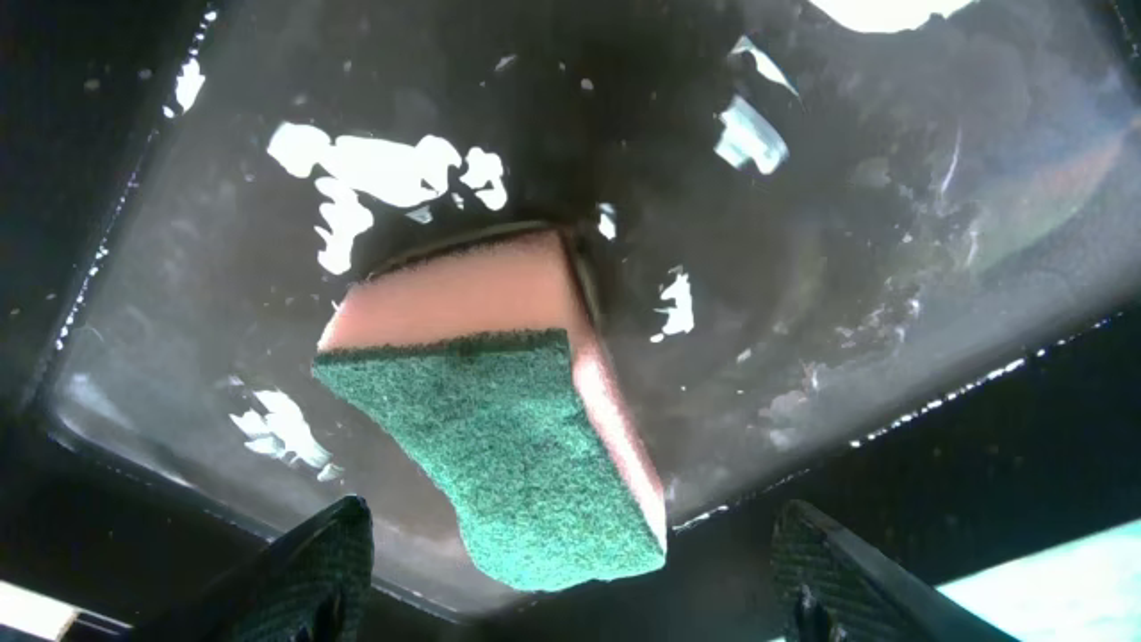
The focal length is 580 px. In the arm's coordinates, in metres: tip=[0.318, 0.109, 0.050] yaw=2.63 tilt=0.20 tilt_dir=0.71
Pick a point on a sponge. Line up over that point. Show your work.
Sponge: pixel (460, 353)
Spot straight below the gripper: (576, 424)
Error right in the image ~ -0.021 m
Error up in the image ~ 0.017 m
Image right, in the arm's axes = (cos(yaw), sin(yaw)) = (cos(2.63), sin(2.63)) = (-0.872, 0.490)
Image up, in the arm's axes = (-sin(yaw), cos(yaw)) = (-0.490, -0.872)
Move = error right * image right + error up * image up = -0.021 * (-0.872, 0.490) + 0.017 * (-0.490, -0.872) = (0.010, -0.025) m
Target = tip + move = (0.318, 0.109) + (0.010, -0.025) = (0.328, 0.084) m
Length of the move = sqrt(0.010**2 + (-0.025)**2) = 0.027 m
Lined up to begin with (within 0.02 m)? 0.027 >= 0.02, so no
